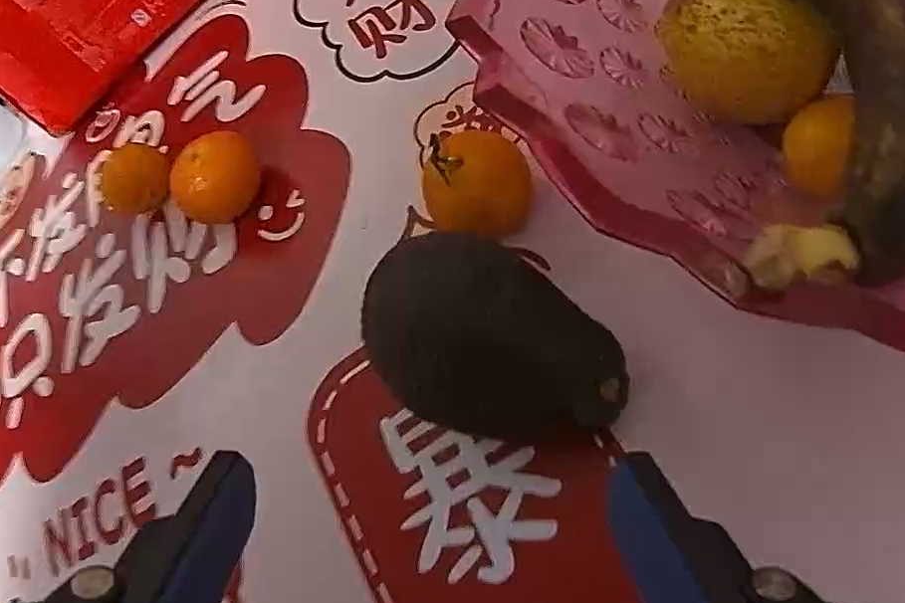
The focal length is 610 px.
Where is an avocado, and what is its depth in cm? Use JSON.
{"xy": [490, 346], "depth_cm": 16.1}
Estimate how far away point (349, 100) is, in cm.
29.0
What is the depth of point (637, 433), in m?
0.181
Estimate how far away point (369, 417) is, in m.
0.219
